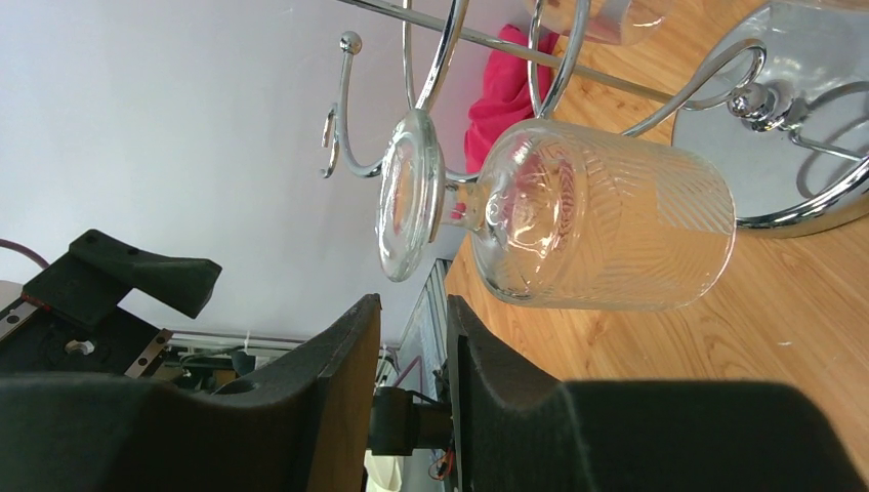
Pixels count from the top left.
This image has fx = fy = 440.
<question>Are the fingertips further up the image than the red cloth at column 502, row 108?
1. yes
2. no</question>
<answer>2. no</answer>
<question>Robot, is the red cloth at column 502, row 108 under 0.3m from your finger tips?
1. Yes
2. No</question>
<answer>2. No</answer>
